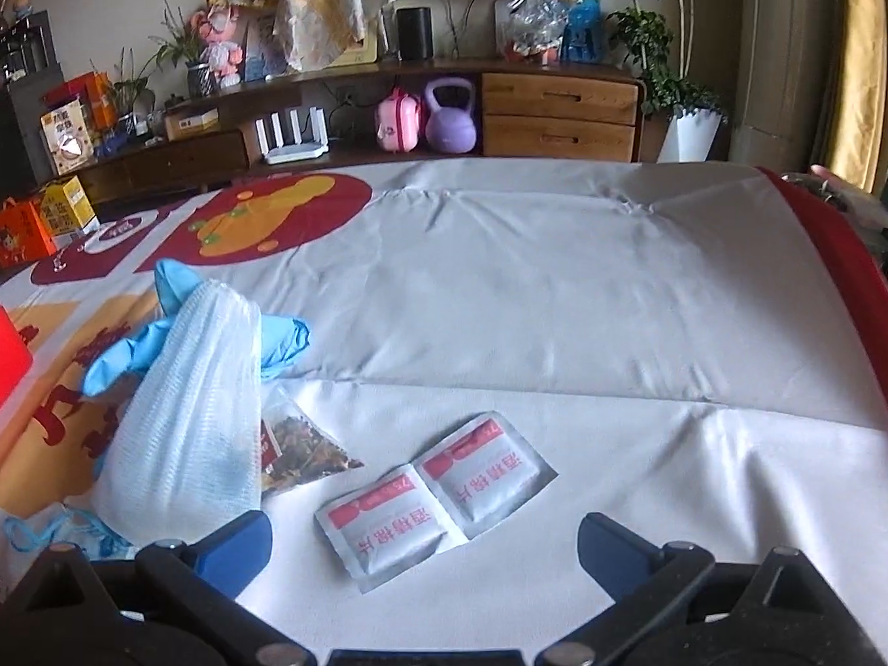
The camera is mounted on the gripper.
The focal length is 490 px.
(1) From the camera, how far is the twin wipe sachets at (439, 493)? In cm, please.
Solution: approximately 21.5 cm
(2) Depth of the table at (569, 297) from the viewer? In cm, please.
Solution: approximately 31.9 cm
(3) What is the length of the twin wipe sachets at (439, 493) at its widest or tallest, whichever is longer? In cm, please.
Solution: approximately 10.0 cm
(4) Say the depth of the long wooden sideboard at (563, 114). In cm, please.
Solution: approximately 133.1 cm
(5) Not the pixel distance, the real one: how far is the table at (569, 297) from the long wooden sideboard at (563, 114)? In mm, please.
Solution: approximately 1368 mm
